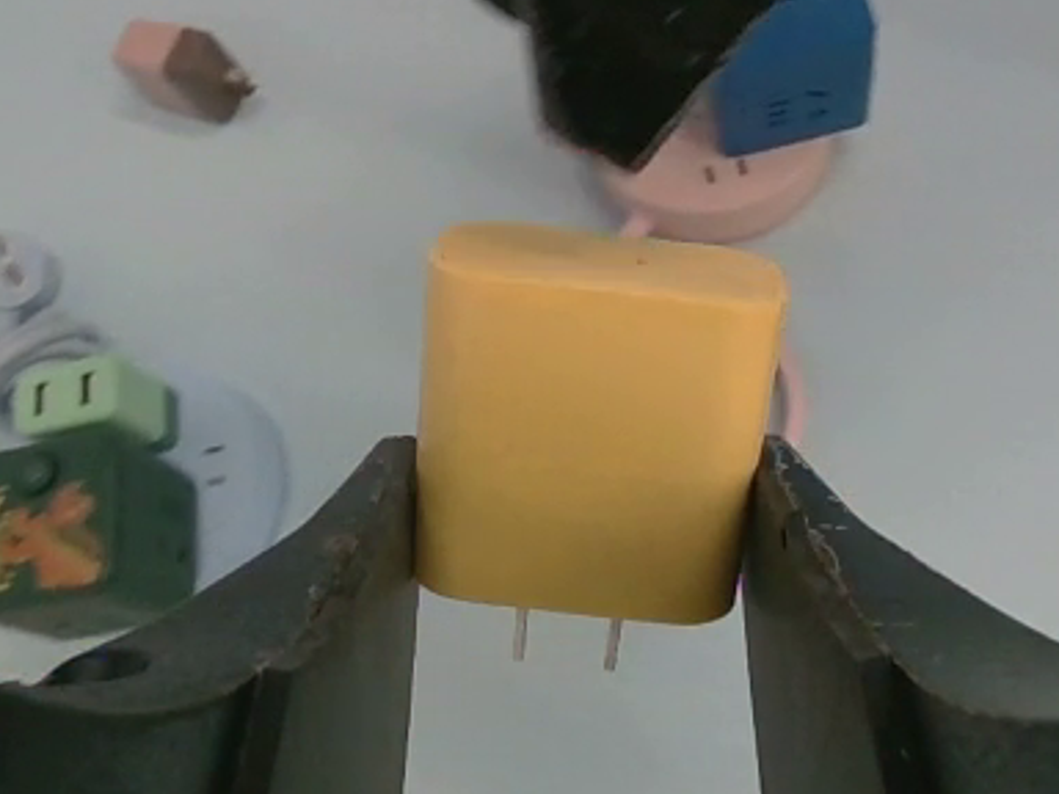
(1) If the blue cube at (x=792, y=84) and the yellow plug were towed in a line straight toward the camera, would the blue cube at (x=792, y=84) be in front?
Solution: no
(2) Scanning the photo from top to bottom, do you reach the blue cube at (x=792, y=84) after the yellow plug?
Solution: no
(3) If a depth map placed the yellow plug at the distance where the round pink socket really is, would the mapped distance for the yellow plug be too low or too high?
Solution: too high
(4) With x increasing toward the image's left edge, which of the blue cube at (x=792, y=84) or the yellow plug has the larger x?
Solution: the yellow plug
(5) Name the side of the yellow plug where the blue cube at (x=792, y=84) is, left or right.
Solution: right
